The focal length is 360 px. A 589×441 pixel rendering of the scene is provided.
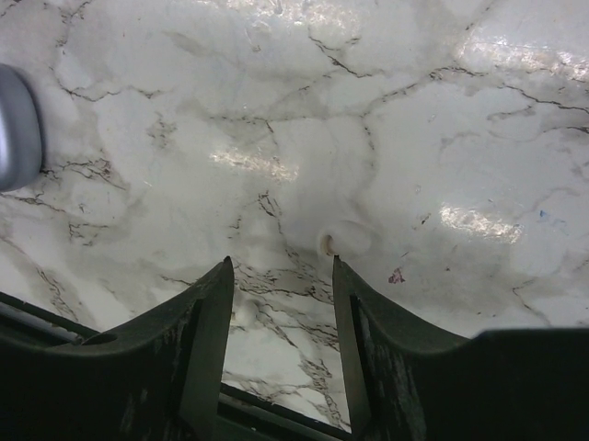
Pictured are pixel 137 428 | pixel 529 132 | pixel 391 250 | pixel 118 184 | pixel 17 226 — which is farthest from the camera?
pixel 17 226

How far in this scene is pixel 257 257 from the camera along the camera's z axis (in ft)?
0.601

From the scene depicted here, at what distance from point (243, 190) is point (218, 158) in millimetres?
19

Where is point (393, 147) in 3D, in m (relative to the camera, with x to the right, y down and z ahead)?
(0.040, -0.031, 0.149)

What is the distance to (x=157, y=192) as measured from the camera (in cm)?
18.4

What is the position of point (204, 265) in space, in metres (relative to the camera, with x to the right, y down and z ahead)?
(-0.049, 0.023, 0.193)

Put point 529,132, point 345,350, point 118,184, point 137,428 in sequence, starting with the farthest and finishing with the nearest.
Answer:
point 118,184 → point 529,132 → point 345,350 → point 137,428

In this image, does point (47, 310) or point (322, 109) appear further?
point (47, 310)

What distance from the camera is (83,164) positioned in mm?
189

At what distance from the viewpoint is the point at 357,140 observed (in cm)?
15.1

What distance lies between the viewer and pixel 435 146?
0.474ft

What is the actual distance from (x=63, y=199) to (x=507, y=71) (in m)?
0.223

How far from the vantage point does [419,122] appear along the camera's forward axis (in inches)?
5.62

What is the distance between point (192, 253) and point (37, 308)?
0.136 meters

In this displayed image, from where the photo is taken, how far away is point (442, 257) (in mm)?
160

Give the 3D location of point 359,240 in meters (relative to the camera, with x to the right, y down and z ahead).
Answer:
(0.029, 0.008, 0.167)

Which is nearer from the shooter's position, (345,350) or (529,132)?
(345,350)

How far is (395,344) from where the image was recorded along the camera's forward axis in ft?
0.216

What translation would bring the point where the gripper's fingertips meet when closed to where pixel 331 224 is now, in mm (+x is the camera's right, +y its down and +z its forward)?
(22, -19, 18)

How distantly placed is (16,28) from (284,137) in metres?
0.140

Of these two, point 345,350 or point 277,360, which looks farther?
point 277,360

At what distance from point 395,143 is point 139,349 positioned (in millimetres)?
122

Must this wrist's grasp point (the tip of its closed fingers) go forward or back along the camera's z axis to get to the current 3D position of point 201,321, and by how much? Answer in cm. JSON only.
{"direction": "back", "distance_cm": 5.2}

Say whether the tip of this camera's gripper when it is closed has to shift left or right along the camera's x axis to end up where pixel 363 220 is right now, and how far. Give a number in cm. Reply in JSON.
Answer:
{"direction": "right", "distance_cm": 3.6}

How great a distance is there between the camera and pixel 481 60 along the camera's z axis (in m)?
0.130

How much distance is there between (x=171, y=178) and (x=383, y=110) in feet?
0.346

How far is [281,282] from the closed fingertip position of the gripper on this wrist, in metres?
0.038
